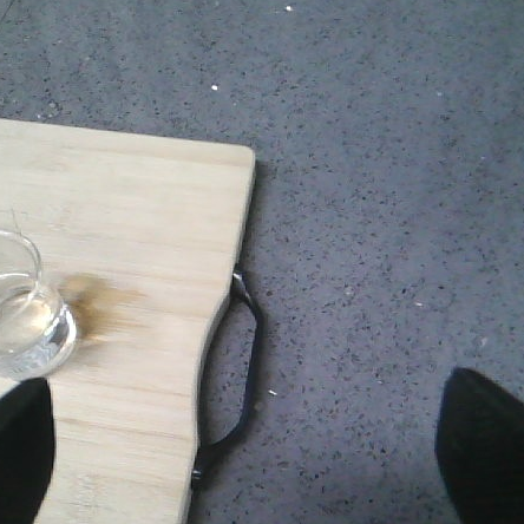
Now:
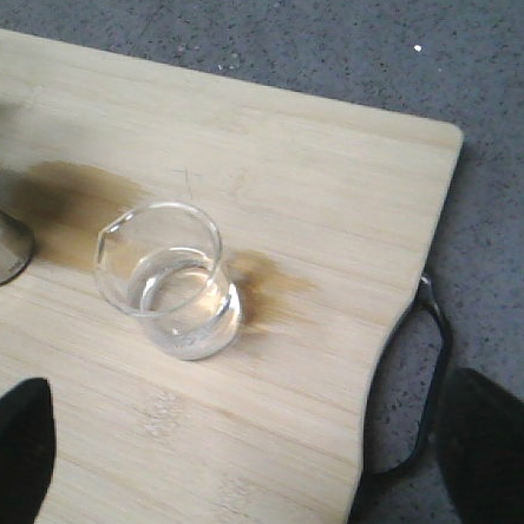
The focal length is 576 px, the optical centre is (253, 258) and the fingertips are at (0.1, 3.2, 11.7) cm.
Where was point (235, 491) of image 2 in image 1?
[85, 487]
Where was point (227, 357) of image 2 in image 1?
[67, 370]
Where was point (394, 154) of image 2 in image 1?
[200, 175]
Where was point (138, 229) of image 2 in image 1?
out of view
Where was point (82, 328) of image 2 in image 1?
out of view
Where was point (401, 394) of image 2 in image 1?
[229, 375]
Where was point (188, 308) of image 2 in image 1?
[20, 328]
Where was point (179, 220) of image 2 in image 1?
[0, 247]
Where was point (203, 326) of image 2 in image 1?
[38, 344]
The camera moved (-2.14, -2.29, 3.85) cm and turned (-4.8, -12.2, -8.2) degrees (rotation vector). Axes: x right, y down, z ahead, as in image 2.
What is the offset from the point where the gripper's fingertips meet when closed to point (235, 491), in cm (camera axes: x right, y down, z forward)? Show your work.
In image 1: (85, 487)
Lens distortion: small
Corrected for the turn = (85, 487) rotated by (4.8, 12.2, 8.2) degrees = (189, 409)
Parallax in y = 409 - 491 = -82 px
Pixels from centre = 409 - 258 = 151 px
Depth = (focal length * move down - pixels from centre * move ahead) / parallax = (576 * (-2.29) - 151 * 3.85) / (-82) = (-1319.04 - 581.35) / (-82) = -1900.39 / (-82) = 23.2 cm
Right of the camera = (x - centre x) * depth / focal length = (235 - 253) * 23.2 / 576 = -0.7 cm
Down from the camera = (y - centre y) * depth / focal length = (491 - 258) * 23.2 / 576 = 9.4 cm
Offset = (right, down, depth) - fingertips = (-0.7, 9.4, 23.2) - (0.1, 3.2, 11.7) = (-0.8, 6.2, 11.5) cm
Would closing now pinch that exact spot? no
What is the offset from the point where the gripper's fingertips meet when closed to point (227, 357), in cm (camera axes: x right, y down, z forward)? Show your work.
In image 1: (67, 370)
Lens distortion: small
Corrected for the turn = (67, 370) rotated by (4.8, 12.2, 8.2) degrees = (187, 299)
Parallax in y = 299 - 357 = -58 px
Pixels from centre = 299 - 258 = 41 px
Depth = (focal length * move down - pixels from centre * move ahead) / parallax = (576 * (-2.29) - 41 * 3.85) / (-58) = (-1319.04 - 157.85) / (-58) = -1476.89 / (-58) = 25.5 cm
Right of the camera = (x - centre x) * depth / focal length = (227 - 253) * 25.5 / 576 = -1.2 cm
Down from the camera = (y - centre y) * depth / focal length = (357 - 258) * 25.5 / 576 = 4.4 cm
Offset = (right, down, depth) - fingertips = (-1.2, 4.4, 25.5) - (0.1, 3.2, 11.7) = (-1.3, 1.2, 13.8) cm
Would closing now pinch that exact spot? no
